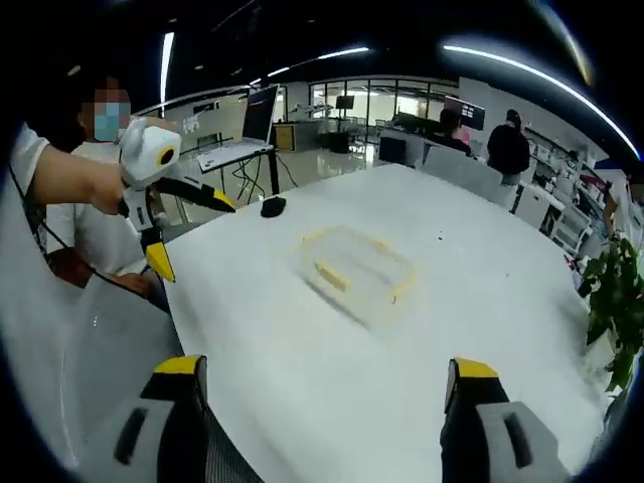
Looking through the camera, the spot at pixel (x=244, y=159) is about 657 millimeters away.
The spot at pixel (x=378, y=104) is at a depth of 4240 millimeters.
The distance between the lens and the spot at pixel (x=331, y=143) is 4584 millimeters.
Of the spot at pixel (x=250, y=254) and the spot at pixel (x=346, y=215), the shallower in depth is the spot at pixel (x=250, y=254).
The real-world distance between the spot at pixel (x=331, y=143) and the spot at pixel (x=238, y=304) is approximately 5102 millimeters.
Looking through the camera, the spot at pixel (x=201, y=339) is about 274 millimeters away.
